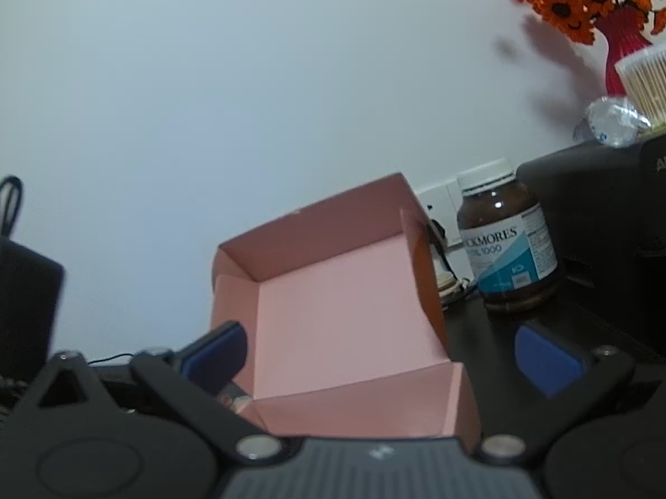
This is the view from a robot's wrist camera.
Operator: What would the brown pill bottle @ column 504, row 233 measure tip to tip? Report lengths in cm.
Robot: 16.3 centimeters.
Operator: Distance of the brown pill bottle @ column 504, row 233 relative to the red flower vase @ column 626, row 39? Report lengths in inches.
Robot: 13.4 inches.
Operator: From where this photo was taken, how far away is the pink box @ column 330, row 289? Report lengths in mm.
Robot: 327 millimeters.
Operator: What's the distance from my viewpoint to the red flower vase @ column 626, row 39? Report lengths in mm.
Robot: 452 millimeters.
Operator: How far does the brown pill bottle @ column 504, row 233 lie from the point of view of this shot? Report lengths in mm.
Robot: 414 millimeters.
